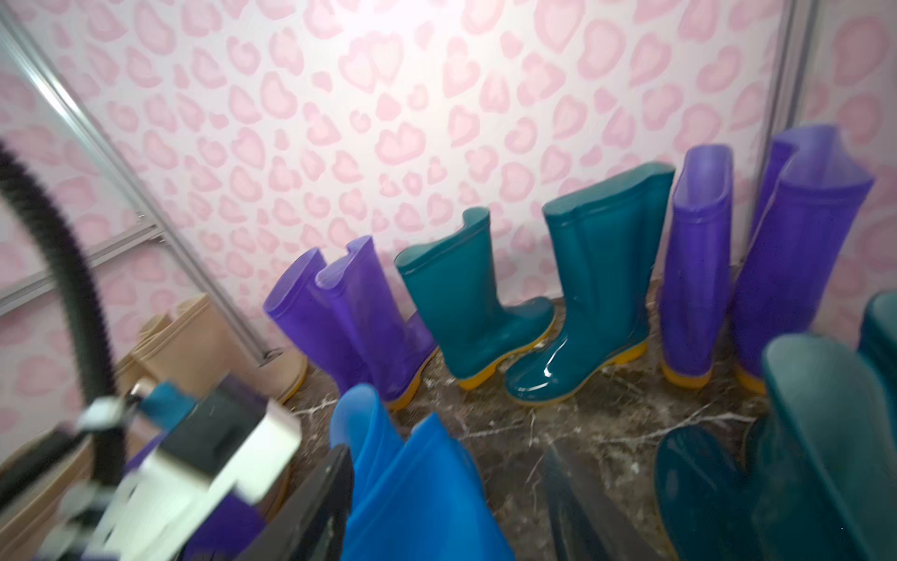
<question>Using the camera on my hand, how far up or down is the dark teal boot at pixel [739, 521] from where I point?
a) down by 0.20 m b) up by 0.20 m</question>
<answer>a)</answer>
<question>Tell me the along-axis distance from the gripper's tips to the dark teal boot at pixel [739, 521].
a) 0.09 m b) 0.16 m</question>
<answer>a)</answer>
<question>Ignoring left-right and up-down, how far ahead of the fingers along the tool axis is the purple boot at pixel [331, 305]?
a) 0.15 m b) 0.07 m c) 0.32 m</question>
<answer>c)</answer>
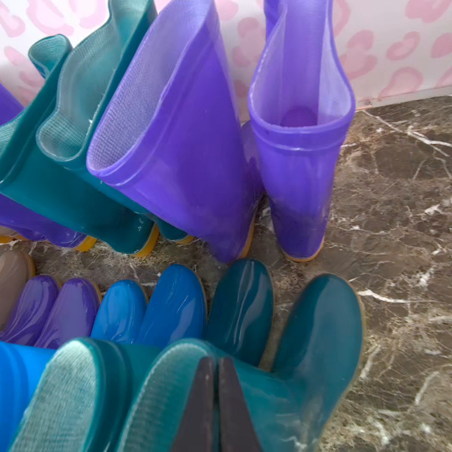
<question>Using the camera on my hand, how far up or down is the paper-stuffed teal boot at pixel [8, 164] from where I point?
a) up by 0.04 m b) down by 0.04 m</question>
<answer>a)</answer>
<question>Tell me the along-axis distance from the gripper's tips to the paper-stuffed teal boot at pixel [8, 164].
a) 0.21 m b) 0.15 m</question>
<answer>b)</answer>
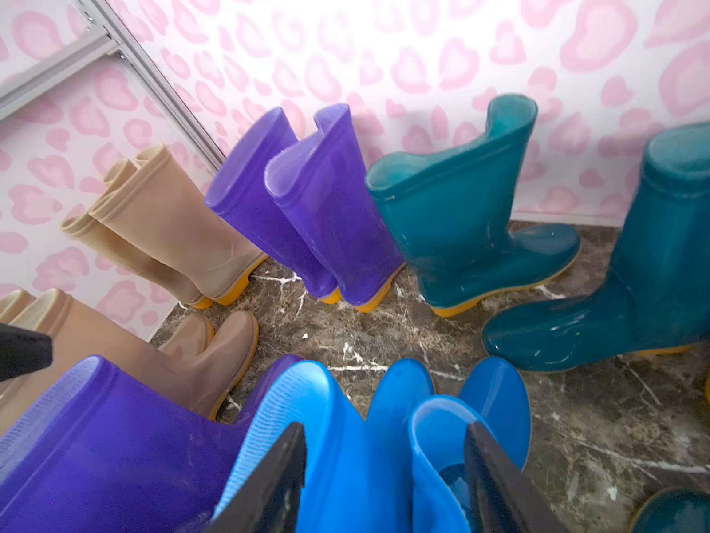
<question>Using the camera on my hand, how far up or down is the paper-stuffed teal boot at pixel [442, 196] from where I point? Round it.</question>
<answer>up by 0.02 m</answer>
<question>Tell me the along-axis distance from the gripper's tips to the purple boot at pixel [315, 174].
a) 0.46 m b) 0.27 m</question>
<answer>b)</answer>
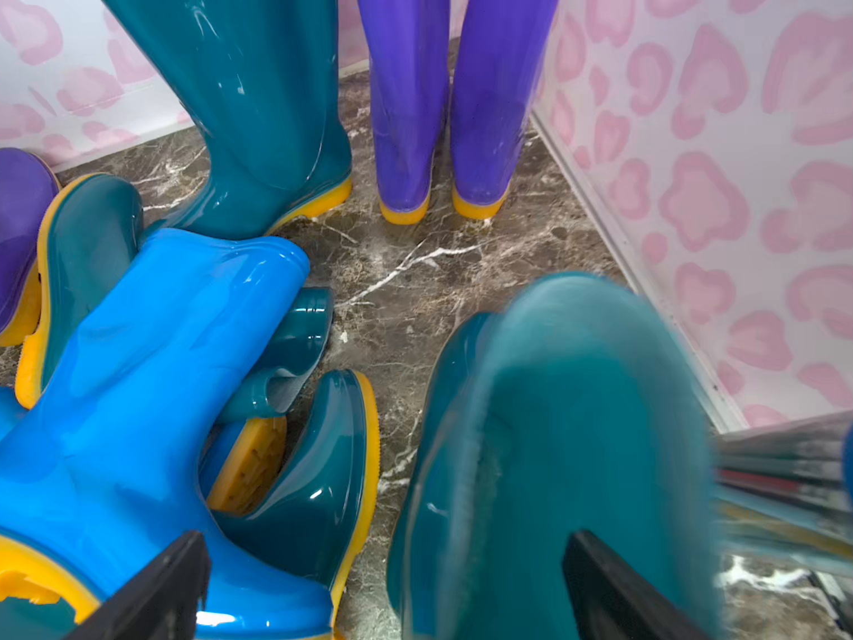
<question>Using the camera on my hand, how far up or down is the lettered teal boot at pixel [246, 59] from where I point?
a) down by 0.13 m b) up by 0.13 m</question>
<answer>b)</answer>
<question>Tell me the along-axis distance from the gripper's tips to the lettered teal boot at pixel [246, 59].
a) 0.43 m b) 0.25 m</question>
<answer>b)</answer>
